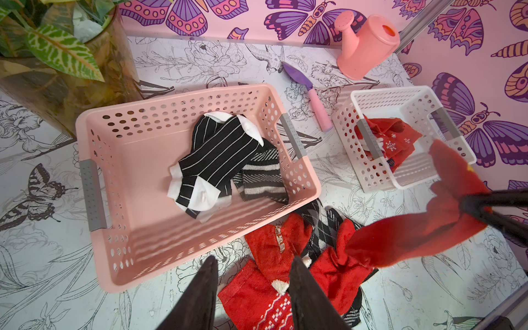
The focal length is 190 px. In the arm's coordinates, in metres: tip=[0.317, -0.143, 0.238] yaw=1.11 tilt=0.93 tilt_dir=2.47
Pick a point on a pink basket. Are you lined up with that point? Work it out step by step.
Pink basket: pixel (137, 171)
Where the gripper would land if lowered vertically: (216, 256)
Error right in the image ≈ -0.138 m
Error up in the image ≈ 0.119 m
Image right, in the arm's axes = (cos(yaw), sin(yaw)) = (cos(1.11), sin(1.11)) = (0.445, 0.896)
Image up, in the arm's axes = (-sin(yaw), cos(yaw)) = (-0.896, 0.445)
Move = error right × image right + error up × image up = -0.138 × (0.445, 0.896) + 0.119 × (-0.896, 0.445) = (-0.168, -0.071) m
Target = tip + move = (0.317, -0.143) + (-0.168, -0.071) = (0.149, -0.214) m
Length of the move = √((-0.168)² + (-0.071)²) = 0.182 m
Lined up (within 0.02 m)? 0.182 ≥ 0.02, so no
